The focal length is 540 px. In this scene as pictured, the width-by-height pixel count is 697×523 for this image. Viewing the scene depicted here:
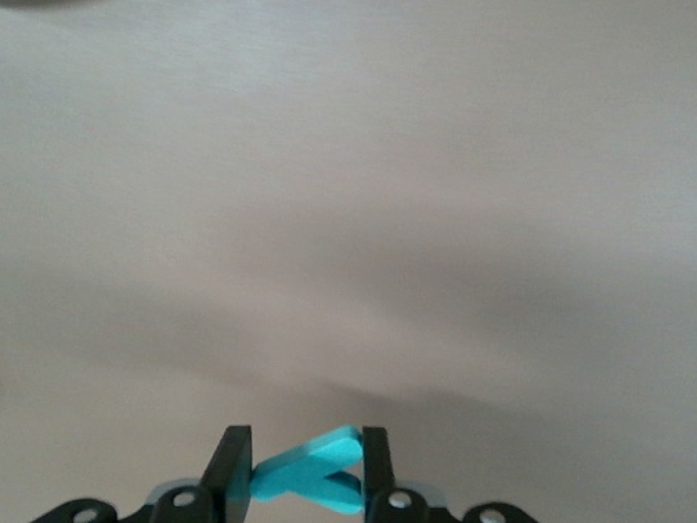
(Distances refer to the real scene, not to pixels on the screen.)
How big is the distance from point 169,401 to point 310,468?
0.371 feet

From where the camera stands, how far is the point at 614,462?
0.23 meters

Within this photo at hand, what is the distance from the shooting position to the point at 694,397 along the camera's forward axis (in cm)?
22.4

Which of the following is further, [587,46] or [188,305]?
[188,305]

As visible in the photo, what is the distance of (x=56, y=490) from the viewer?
250 millimetres

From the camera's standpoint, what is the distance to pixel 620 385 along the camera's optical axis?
0.738 feet

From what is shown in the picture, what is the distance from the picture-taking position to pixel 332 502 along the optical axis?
0.492 ft

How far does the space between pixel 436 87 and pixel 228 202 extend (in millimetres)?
94

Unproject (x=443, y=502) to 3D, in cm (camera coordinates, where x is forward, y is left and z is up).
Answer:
(22.5, -4.0, -10.2)

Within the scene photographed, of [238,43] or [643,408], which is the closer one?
[238,43]

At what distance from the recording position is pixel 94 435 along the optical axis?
0.797ft

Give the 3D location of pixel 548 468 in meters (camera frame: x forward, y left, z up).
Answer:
(0.234, -0.088, -0.091)

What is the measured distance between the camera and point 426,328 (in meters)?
0.22

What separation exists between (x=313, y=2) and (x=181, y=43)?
0.175 ft

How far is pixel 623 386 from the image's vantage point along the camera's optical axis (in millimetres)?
225

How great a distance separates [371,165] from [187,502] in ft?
0.46

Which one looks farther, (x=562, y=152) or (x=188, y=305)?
(x=188, y=305)

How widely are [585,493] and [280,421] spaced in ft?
0.46

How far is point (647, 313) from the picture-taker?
218 millimetres

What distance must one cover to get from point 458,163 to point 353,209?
4.5cm

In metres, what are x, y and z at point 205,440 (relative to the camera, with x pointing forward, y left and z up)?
(0.240, 0.065, -0.081)
